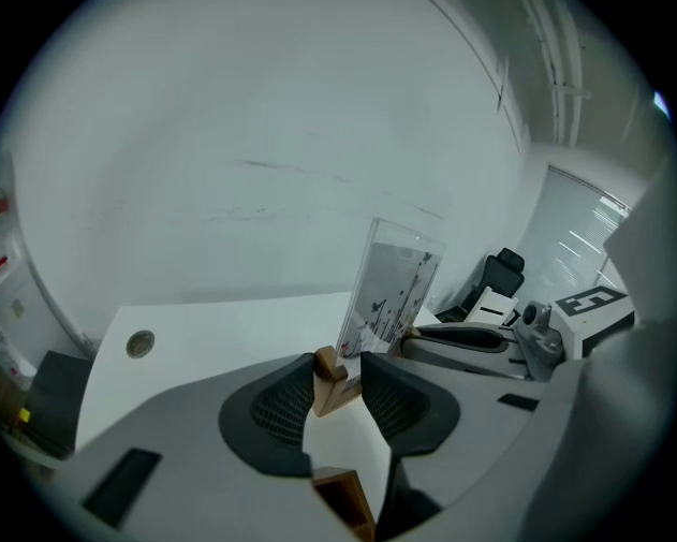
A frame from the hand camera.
Q: The spot at pixel (439, 180) and the spot at pixel (337, 175): which one is nearer to the camera?
A: The spot at pixel (337, 175).
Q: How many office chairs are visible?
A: One office chair
Q: How long would a straight line from the panel at (393, 293) to the spot at pixel (428, 266) be? (in centimetres) Round it. Don't use digits.
A: Four centimetres.
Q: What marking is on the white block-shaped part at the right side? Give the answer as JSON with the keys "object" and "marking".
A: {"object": "white block-shaped part", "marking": "black square marker with a white shape inside"}
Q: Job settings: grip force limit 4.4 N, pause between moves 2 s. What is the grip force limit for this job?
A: 4.4 N
Q: What depth would a depth sensor at the camera report for the panel at (393, 293)? (in centimetres) Round it. Don't use digits.
A: Nine centimetres.
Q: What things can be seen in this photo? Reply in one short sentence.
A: A white table with a clear panel in a wooden stand, a gripper's black fingers, another gripper-like device, a chair and a window with blinds are in view.
